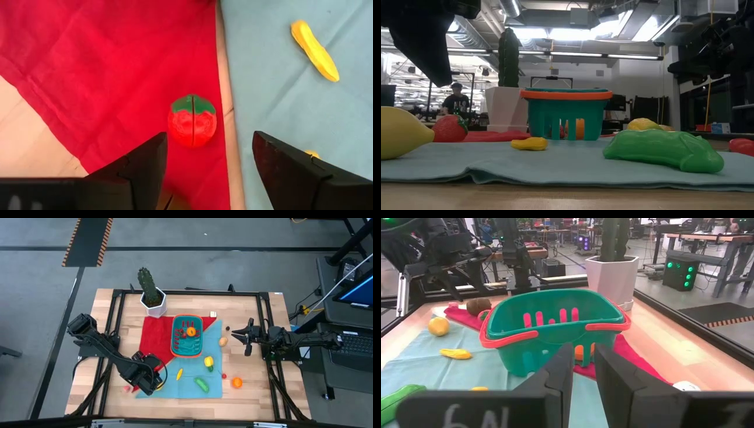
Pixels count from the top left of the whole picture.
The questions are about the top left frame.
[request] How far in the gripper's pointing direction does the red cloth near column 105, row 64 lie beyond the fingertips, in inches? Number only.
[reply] 4
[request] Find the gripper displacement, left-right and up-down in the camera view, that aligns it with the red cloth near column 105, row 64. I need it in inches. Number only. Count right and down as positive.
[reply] (-4, -1)
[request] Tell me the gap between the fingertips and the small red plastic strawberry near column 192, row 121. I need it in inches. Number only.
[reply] 2
